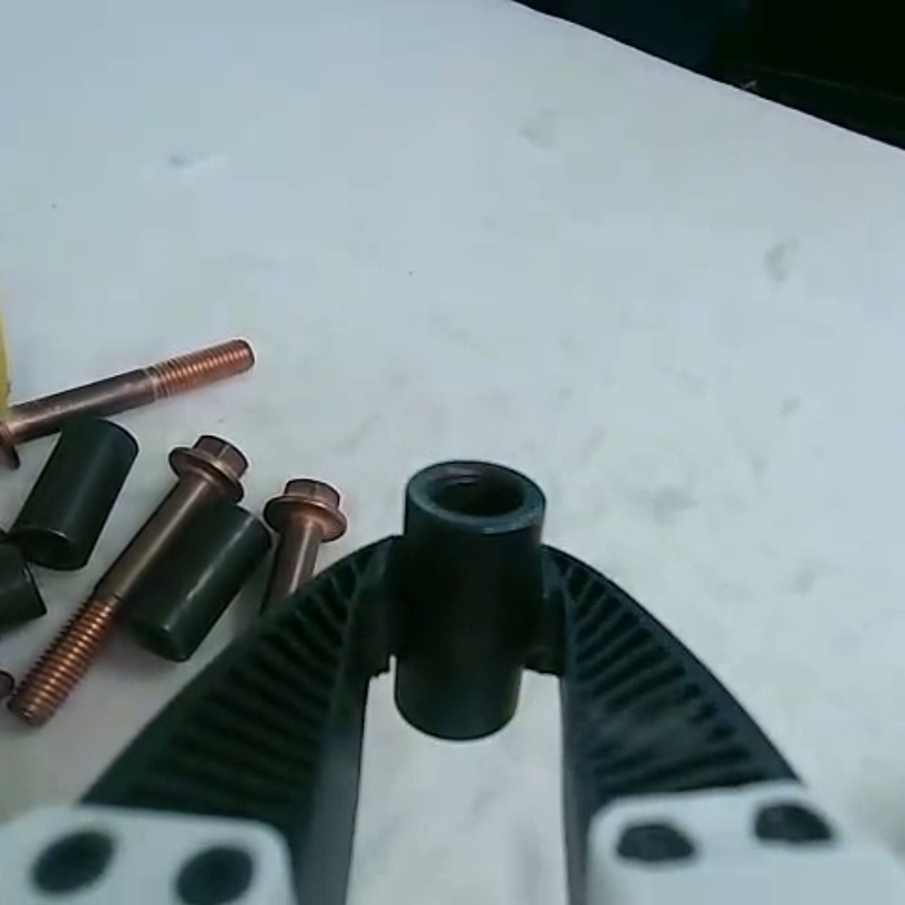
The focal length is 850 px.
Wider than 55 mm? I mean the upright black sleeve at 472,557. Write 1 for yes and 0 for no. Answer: 0
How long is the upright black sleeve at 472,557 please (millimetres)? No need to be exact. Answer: about 43 mm
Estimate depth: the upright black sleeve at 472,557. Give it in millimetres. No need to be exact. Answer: about 119 mm
